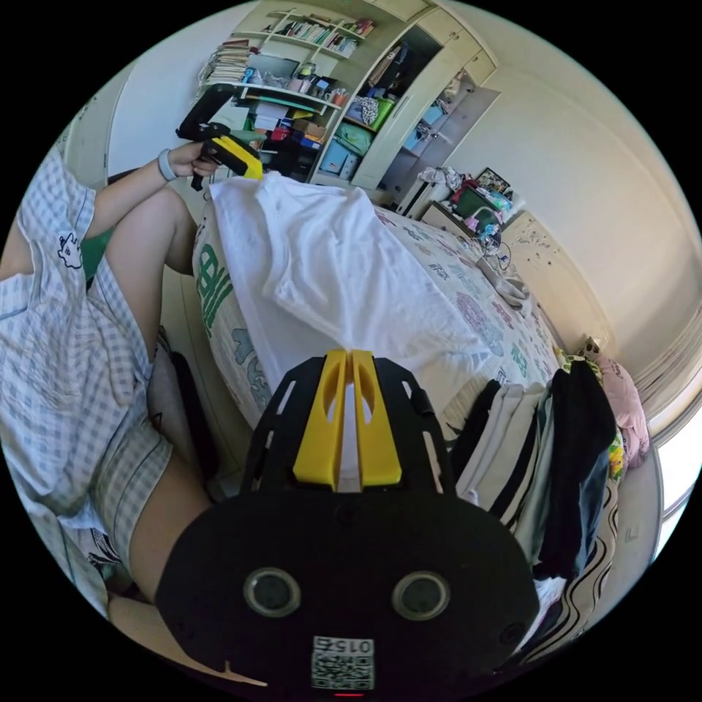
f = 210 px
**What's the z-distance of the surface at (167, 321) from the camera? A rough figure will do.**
61 cm

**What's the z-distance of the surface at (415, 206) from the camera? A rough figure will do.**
185 cm

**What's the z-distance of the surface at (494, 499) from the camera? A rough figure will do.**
15 cm

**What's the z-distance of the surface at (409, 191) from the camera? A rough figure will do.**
183 cm

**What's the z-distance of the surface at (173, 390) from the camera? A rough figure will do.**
44 cm

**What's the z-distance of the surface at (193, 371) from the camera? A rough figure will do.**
58 cm

